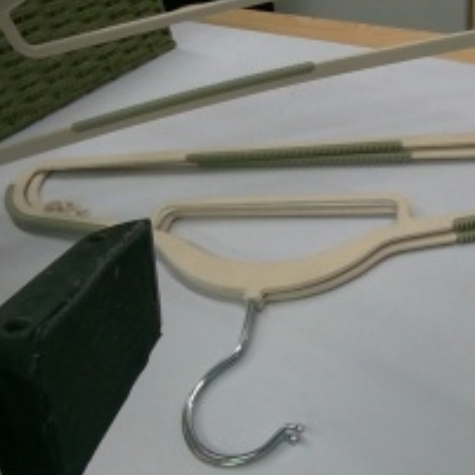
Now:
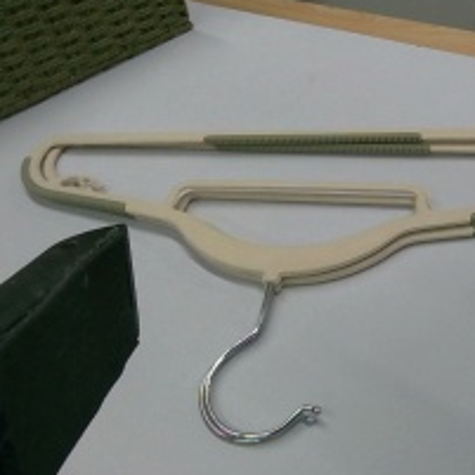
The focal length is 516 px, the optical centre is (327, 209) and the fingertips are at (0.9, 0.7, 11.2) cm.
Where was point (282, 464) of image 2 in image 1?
out of view
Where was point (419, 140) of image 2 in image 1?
[400, 148]
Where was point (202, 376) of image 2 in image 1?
[185, 399]
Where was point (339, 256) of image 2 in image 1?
[321, 269]
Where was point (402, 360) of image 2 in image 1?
[386, 372]
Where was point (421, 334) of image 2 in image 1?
[405, 344]
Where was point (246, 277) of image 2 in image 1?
[228, 295]
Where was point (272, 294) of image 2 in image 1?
[254, 311]
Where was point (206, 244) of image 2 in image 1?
[188, 263]
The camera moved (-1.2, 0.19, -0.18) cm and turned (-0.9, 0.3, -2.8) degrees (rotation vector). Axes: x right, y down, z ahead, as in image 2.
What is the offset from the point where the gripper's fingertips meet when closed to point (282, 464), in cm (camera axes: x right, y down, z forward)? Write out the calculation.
Match in image 1: out of view, so can't triangulate
Depth ≈ 19.6 cm
Right of the camera = (x - centre x) * depth / focal length = (282 - 327) * 19.6 / 516 = -1.7 cm
Down from the camera = (y - centre y) * depth / focal length = (464 - 209) * 19.6 / 516 = 9.7 cm
From the fingertips = (right, down, depth) - fingertips = (-1.7, 9.7, 19.6) - (0.9, 0.7, 11.2) = (-2.6, 9.0, 8.4) cm
Is that point where the fingertips would close? no
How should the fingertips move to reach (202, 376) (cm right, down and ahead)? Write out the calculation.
Match in image 1: (185, 399)
Lens distortion: small
With the camera's turn undone = (185, 399) rotated by (0.9, -0.3, 2.8) degrees = (174, 383)
Disparity in x = 174 - 202 = -28 px
Pixels from centre = 174 - 327 = -153 px
Depth = (focal length * move right - pixels from centre * move ahead) / disparity = (516 * (-1.2) - (-153) * (-0.18)) / (-28) = (-619.2 - 27.54) / (-28) = -646.74 / (-28) = 23.1 cm
Right of the camera = (x - centre x) * depth / focal length = (202 - 327) * 23.1 / 516 = -5.6 cm
Down from the camera = (y - centre y) * depth / focal length = (376 - 209) * 23.1 / 516 = 7.5 cm
From the fingertips = (right, down, depth) - fingertips = (-5.6, 7.5, 23.1) - (0.9, 0.7, 11.2) = (-6.5, 6.8, 11.9) cm
Is that point where the fingertips would close? no
